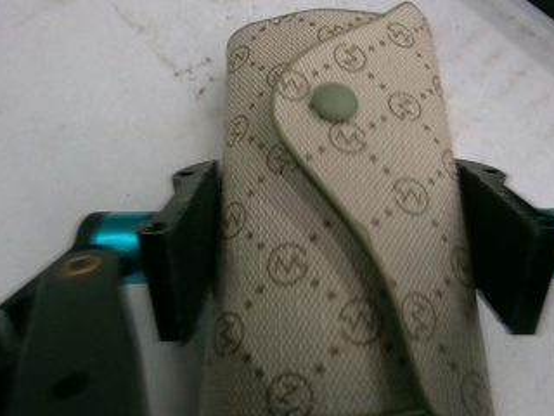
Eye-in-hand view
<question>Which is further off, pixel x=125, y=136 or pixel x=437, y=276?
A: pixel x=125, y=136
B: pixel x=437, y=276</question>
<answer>A</answer>
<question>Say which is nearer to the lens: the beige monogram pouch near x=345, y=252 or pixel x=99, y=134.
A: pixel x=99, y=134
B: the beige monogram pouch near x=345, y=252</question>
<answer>B</answer>
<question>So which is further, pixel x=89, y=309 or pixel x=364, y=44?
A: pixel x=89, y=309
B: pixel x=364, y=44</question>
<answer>B</answer>
